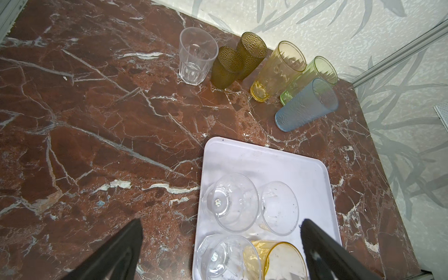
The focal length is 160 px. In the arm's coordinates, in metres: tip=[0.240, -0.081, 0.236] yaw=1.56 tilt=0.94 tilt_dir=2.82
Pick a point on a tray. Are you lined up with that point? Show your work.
Tray: pixel (266, 164)
Where the gripper would land, going straight down: (172, 218)
Gap right in the image ≈ 0.219 m
Gap up in the image ≈ 0.114 m
Image right, in the arm's axes = (cos(yaw), sin(yaw)) = (cos(1.56), sin(1.56)) = (0.011, 1.000)
Image up, in the arm's axes = (-sin(yaw), cos(yaw)) = (-1.000, 0.011)
Move = gap right × image right + gap up × image up = 0.219 × (0.011, 1.000) + 0.114 × (-1.000, 0.011) = (-0.112, 0.220) m
New position = tip + move = (0.240, -0.081) + (-0.112, 0.220) = (0.128, 0.139) m
Length of the move = √((-0.112)² + 0.220²) = 0.247 m
Lined up (within 0.02 m)? 0.247 ≥ 0.02, so no
